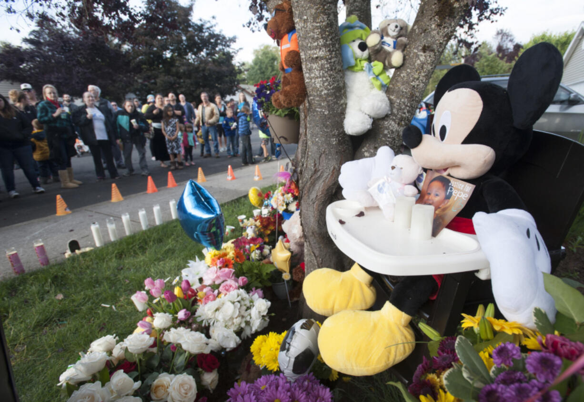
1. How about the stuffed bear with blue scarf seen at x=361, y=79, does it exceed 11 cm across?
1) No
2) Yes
2)
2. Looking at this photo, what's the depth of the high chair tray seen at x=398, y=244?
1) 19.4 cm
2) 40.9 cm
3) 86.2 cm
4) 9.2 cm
3)
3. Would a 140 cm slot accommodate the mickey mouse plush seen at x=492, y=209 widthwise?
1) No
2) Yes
2)
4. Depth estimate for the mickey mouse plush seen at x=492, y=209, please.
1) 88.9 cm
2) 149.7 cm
1)
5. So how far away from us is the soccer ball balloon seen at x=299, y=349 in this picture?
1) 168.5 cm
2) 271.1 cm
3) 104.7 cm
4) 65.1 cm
3)
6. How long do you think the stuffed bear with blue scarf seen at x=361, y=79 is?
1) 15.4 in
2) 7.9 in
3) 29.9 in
1)
